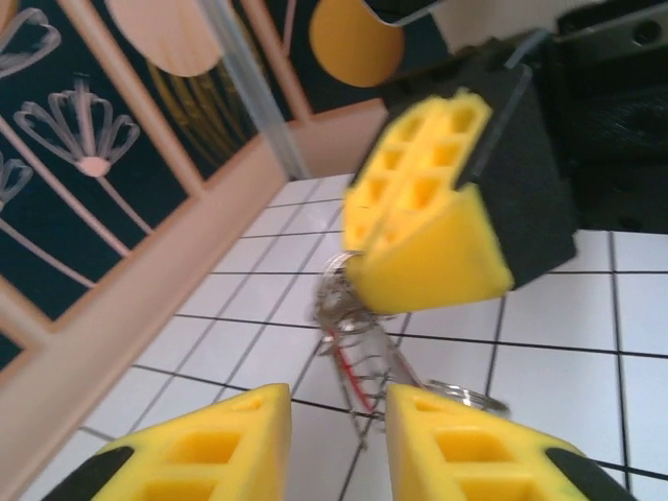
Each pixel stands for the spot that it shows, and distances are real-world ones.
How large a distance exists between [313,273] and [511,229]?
1.687 feet

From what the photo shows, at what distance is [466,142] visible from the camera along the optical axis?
0.11 m

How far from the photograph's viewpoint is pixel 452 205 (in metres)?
0.10

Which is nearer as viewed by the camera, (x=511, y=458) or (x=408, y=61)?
(x=511, y=458)

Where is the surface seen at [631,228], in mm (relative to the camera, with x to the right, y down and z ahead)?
(94, -8, 128)

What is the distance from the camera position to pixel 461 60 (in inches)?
5.35

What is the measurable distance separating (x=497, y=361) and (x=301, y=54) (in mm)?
677

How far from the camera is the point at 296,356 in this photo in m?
0.49

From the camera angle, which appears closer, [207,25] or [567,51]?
[567,51]

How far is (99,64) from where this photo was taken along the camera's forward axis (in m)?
0.62

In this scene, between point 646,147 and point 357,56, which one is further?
point 357,56

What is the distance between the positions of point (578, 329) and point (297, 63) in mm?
693

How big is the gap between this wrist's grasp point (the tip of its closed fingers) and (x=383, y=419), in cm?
32.0

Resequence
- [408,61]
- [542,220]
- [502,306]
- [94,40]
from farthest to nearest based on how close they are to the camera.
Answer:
[408,61], [94,40], [502,306], [542,220]

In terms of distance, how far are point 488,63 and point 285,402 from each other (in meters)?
0.11

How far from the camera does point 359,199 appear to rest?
0.13m

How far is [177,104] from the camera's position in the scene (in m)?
0.74

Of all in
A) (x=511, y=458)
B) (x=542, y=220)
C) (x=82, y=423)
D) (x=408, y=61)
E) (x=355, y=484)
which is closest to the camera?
(x=511, y=458)

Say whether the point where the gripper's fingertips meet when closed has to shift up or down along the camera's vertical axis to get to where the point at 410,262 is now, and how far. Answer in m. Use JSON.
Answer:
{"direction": "up", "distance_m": 0.032}

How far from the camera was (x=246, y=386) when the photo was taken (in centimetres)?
48.8

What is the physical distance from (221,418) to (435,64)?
0.13 meters

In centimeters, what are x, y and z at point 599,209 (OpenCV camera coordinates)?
(8.7, -1.4, 13.3)

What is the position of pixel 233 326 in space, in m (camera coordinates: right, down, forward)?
(-0.141, 0.105, 0.591)

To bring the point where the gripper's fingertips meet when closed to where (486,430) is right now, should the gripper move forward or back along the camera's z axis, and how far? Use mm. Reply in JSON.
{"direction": "back", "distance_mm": 23}

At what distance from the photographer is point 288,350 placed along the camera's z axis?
508 mm

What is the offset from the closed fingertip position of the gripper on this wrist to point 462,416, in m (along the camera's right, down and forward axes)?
(0.022, -0.005, -0.020)

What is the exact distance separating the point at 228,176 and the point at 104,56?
290mm
